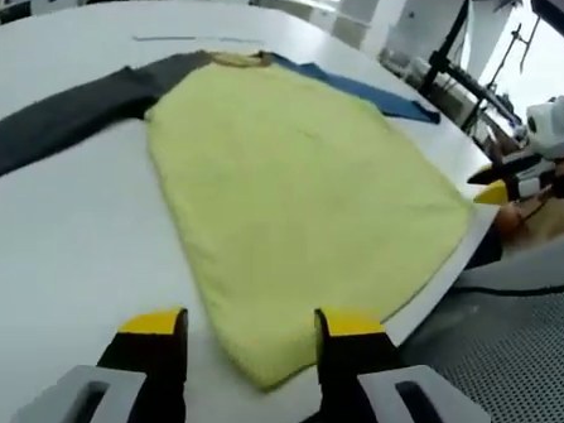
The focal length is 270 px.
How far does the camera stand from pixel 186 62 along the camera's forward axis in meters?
0.327

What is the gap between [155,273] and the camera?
143 millimetres

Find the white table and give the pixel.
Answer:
(23,267)

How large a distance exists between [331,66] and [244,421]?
2.019ft

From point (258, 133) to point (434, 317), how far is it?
238mm

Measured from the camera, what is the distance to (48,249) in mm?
121

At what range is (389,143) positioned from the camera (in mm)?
348

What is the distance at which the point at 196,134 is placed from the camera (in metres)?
0.230

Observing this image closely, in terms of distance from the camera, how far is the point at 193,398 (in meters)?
0.106

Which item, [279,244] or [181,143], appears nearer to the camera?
[279,244]

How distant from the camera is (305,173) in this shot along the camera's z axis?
244 mm

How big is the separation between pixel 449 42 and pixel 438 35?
4.084 meters

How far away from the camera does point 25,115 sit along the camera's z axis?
0.577 ft

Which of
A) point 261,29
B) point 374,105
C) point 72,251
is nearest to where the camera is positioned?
point 72,251

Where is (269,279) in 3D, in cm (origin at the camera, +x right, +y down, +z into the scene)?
(-0.7, 4.3, 16.5)

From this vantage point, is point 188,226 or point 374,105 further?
point 374,105

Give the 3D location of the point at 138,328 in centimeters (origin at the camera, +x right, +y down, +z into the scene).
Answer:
(-5.3, 4.6, 8.5)

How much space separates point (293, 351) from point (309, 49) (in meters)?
0.656
